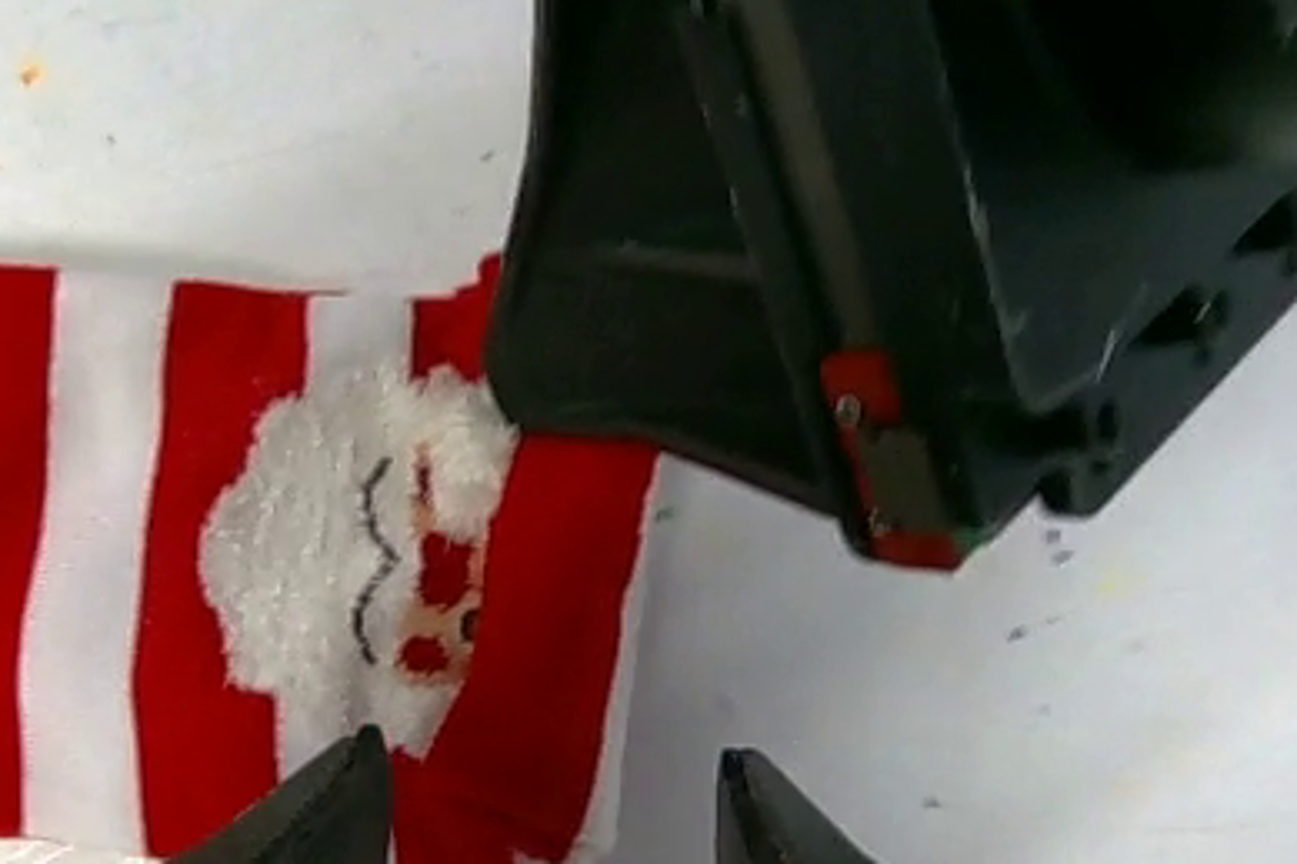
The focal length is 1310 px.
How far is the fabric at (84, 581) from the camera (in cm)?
18.2
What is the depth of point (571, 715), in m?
0.185
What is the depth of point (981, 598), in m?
0.212
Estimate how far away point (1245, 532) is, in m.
0.223
